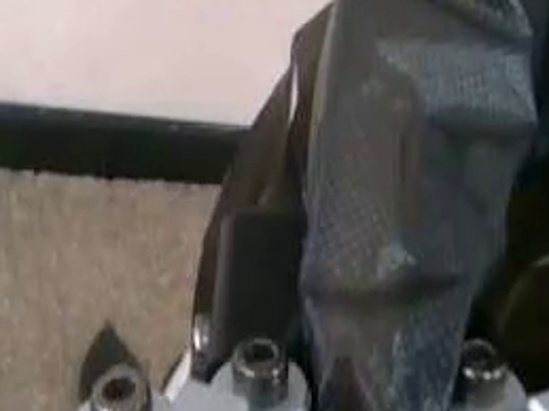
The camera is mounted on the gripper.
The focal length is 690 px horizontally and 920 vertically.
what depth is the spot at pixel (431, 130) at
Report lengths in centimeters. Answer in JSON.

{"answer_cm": 8.7}

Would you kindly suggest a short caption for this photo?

Crinkled dark material near a robot gripper

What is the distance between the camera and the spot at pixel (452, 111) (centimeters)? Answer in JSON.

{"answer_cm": 8.8}

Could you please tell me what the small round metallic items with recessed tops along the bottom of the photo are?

They look like socket-head screws.

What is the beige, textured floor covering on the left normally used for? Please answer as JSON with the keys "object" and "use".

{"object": "carpet", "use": "covering a floor to make it softer and more comfortable to walk on"}

